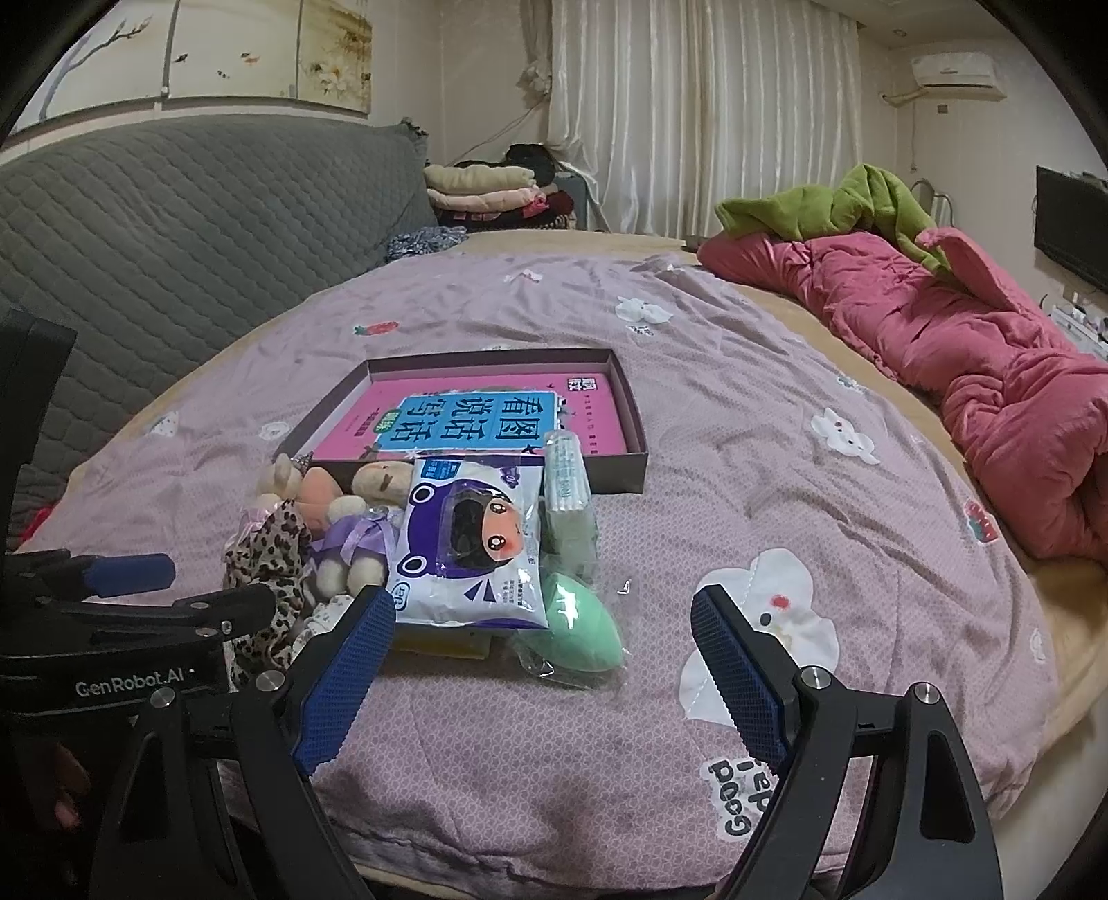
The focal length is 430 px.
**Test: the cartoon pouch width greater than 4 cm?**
Yep

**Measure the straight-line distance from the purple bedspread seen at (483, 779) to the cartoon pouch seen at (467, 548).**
11.0 cm

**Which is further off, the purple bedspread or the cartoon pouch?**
The cartoon pouch

